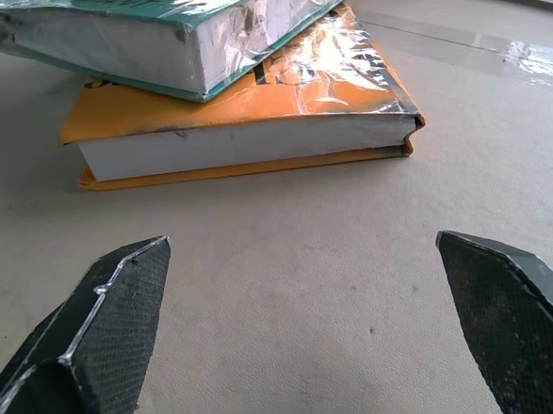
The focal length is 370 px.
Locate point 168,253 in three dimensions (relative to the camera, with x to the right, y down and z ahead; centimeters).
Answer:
(-2.9, 1.2, 9.8)

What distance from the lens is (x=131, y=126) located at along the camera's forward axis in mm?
155

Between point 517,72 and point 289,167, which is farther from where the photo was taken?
point 517,72

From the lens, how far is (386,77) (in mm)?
185

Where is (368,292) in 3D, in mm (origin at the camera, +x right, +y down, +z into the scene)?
(32, 30, 131)

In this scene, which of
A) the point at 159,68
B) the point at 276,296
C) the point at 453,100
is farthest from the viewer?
the point at 453,100

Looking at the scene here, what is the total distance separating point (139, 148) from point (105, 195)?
0.031 meters

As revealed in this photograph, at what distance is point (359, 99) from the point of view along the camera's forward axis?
16.9 cm

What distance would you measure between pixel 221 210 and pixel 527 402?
0.399ft

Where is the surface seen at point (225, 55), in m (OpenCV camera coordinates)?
(-0.023, -0.068, 0.166)

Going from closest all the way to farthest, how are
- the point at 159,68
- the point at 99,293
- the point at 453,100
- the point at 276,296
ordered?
1. the point at 99,293
2. the point at 276,296
3. the point at 159,68
4. the point at 453,100

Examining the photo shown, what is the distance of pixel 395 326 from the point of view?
0.121 meters

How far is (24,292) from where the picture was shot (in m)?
0.135

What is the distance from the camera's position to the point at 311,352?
0.383ft

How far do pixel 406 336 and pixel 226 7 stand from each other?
14.4cm

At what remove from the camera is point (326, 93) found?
172 millimetres

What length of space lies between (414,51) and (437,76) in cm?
3.7

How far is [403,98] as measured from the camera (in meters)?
0.171

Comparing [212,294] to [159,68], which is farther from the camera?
[159,68]

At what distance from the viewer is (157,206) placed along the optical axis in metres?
0.164

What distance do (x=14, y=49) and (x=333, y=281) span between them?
217 millimetres

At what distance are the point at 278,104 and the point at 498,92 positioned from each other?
14.0 cm

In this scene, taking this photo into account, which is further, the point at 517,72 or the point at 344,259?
the point at 517,72
